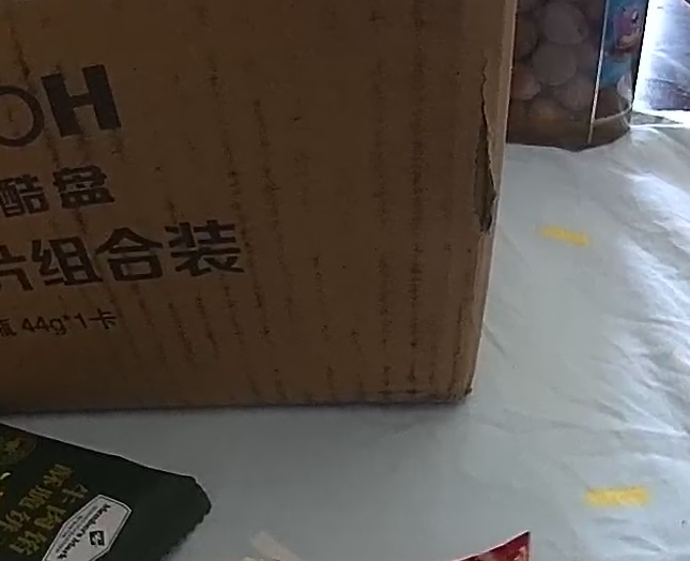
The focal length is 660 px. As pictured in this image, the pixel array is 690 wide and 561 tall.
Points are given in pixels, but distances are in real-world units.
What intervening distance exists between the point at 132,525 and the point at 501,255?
13.1 centimetres

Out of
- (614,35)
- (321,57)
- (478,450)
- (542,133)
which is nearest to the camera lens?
(321,57)

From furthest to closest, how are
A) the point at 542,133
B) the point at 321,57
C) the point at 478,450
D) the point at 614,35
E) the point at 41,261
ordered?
the point at 542,133 > the point at 614,35 > the point at 478,450 > the point at 41,261 > the point at 321,57

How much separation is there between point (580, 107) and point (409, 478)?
0.556 ft

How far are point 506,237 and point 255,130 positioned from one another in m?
0.120

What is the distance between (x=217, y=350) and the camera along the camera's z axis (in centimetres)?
14.2

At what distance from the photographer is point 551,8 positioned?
220 mm

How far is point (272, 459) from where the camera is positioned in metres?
0.146

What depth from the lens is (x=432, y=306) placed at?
0.131m

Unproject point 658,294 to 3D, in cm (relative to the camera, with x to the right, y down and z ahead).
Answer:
(9.3, 0.0, 18.2)

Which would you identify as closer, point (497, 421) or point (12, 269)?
point (12, 269)

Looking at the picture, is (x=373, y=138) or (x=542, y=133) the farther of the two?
(x=542, y=133)

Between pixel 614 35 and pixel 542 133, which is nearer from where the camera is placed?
pixel 614 35

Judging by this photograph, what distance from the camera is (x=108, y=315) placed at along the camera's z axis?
134 millimetres

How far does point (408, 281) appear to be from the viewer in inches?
4.99

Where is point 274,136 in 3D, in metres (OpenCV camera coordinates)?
(-0.011, -0.024, 0.106)

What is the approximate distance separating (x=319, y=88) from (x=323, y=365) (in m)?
0.066

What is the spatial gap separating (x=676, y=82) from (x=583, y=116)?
13.5cm

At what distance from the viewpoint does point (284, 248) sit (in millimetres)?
122

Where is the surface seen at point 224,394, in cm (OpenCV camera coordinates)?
(-2.9, 2.6, 15.2)

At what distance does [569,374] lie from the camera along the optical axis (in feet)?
0.527

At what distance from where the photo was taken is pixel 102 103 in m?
0.101

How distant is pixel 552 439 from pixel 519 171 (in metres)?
0.120
